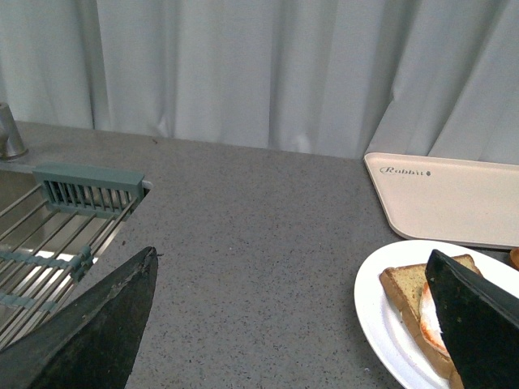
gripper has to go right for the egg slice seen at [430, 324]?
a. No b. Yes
b
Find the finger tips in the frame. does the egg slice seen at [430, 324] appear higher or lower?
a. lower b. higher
a
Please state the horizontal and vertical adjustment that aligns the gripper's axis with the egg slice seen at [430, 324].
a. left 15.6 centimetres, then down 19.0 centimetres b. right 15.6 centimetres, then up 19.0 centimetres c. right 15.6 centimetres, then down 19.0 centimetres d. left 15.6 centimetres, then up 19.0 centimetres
c
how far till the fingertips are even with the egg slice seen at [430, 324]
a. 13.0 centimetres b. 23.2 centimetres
a
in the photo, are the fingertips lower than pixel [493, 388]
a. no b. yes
a
